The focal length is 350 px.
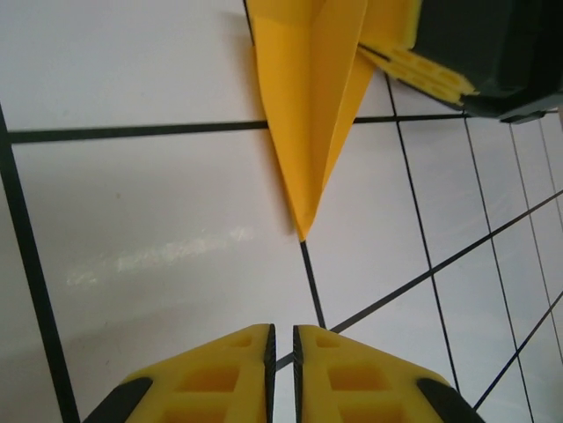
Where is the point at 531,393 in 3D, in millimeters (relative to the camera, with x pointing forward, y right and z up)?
(293, 214, -152)

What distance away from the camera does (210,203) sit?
134 mm

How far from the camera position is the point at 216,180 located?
13.6 cm

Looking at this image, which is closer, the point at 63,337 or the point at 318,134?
the point at 63,337

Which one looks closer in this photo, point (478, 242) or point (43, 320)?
point (43, 320)

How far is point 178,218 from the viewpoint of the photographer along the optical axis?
125 millimetres

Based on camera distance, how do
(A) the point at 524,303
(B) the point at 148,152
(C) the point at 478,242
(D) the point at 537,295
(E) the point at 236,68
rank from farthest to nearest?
(D) the point at 537,295 > (A) the point at 524,303 > (C) the point at 478,242 > (E) the point at 236,68 > (B) the point at 148,152

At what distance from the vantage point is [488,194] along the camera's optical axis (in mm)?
291

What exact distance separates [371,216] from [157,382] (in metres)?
0.150

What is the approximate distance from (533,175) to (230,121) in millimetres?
368

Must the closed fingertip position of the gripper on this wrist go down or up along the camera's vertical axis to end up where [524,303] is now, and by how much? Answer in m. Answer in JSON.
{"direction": "down", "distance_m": 0.046}

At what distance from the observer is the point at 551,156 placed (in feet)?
1.361

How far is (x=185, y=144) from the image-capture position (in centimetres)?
13.0

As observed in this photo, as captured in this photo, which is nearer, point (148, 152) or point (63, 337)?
point (63, 337)

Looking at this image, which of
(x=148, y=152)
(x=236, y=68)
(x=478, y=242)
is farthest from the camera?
(x=478, y=242)

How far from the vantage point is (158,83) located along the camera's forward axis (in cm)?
12.7

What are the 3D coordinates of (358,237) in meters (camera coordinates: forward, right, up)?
(0.183, 0.041, -0.012)

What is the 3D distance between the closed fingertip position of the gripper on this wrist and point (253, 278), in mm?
49

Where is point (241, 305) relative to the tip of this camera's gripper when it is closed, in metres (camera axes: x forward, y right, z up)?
(0.042, -0.016, -0.002)

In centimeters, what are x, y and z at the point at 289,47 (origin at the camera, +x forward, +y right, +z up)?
(16.5, 0.5, 7.9)

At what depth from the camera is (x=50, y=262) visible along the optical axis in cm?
10.0

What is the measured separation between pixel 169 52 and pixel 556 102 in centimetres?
14.8

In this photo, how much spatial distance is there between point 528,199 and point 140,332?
38.1 cm

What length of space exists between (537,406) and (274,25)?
0.363 meters

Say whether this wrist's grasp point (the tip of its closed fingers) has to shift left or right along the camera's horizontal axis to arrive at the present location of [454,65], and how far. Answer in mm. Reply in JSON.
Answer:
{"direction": "right", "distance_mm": 69}

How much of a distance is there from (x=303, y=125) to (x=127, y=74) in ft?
0.255

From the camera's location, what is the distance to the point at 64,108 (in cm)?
10.7
